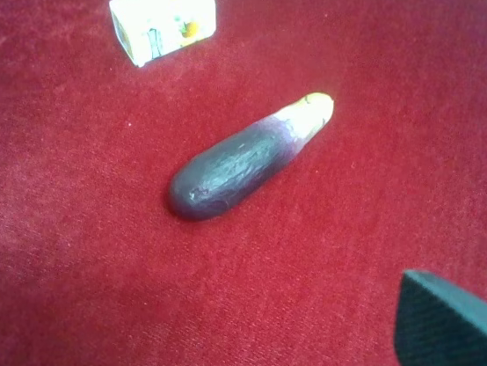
> is the eggplant toy at pixel <247, 164> over 60mm wide
Return JSON.
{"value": false}
> Estimate how far from the lens the red cloth at pixel <48, 247> is. Give it in mm. Return JSON.
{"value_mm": 380}
> Distance of the eggplant toy at pixel <247, 164> from the lens, in mm? Return JSON.
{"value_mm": 366}
> Range to the yellow carton at pixel <163, 18>, in mm? Return JSON.
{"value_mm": 435}
